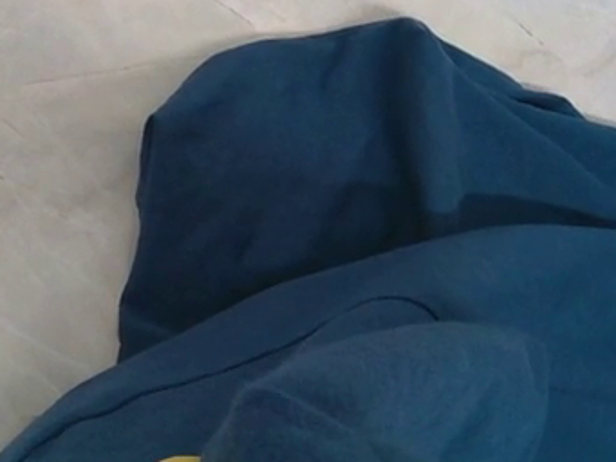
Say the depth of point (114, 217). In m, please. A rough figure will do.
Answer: 0.31 m
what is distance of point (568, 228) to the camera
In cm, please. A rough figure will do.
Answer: 37 cm
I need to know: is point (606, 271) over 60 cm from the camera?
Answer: no
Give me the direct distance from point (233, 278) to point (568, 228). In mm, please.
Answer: 167 mm
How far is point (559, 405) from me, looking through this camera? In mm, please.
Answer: 341 mm
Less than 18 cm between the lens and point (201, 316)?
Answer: no
